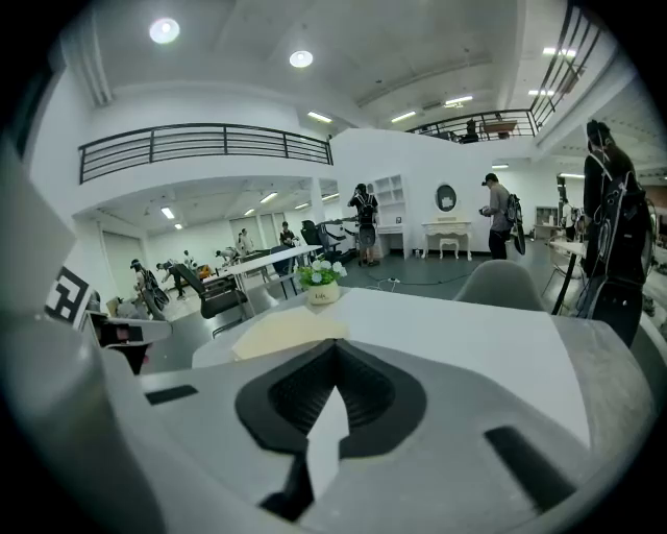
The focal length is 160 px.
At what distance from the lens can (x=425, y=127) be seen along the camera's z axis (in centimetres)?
375.8

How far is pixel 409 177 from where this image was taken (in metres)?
3.193

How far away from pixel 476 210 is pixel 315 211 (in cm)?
393.8

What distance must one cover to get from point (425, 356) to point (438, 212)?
3656mm

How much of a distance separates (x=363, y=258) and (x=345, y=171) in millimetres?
2658

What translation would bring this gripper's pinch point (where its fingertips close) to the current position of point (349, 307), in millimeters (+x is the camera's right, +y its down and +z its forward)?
(59, 109, 444)

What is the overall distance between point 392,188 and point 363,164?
1140 millimetres

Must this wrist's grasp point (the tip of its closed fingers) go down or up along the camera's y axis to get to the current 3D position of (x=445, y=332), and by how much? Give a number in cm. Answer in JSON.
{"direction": "down", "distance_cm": 12.7}

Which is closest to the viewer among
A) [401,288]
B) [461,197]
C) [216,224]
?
[401,288]

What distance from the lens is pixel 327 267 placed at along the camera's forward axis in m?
0.550

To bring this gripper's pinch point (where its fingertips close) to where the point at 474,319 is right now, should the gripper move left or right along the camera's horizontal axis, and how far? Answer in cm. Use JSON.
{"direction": "right", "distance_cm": 39.5}

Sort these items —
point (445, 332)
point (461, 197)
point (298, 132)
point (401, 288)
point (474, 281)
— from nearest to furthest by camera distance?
1. point (445, 332)
2. point (474, 281)
3. point (401, 288)
4. point (461, 197)
5. point (298, 132)

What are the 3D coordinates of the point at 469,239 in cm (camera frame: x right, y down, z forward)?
(261.8, -44.2, 250.4)

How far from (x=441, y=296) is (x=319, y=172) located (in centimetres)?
434.6

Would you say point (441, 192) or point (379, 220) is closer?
point (441, 192)

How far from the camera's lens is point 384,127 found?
610.9 cm

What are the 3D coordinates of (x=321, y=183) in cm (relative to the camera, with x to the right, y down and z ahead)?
(-44.3, -259.2, 483.5)

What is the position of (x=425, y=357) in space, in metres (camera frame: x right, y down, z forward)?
(0.197, 0.207, 0.284)

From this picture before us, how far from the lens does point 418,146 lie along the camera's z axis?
2.833m

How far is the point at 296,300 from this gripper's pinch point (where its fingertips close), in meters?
0.600

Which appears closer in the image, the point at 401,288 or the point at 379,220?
the point at 401,288

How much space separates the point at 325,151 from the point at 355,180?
1630mm

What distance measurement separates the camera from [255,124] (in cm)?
302.2

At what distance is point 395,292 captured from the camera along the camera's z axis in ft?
6.770

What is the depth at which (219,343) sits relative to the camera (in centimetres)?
42.7

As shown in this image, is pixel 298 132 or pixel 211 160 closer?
pixel 211 160

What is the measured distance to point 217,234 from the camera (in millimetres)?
5372
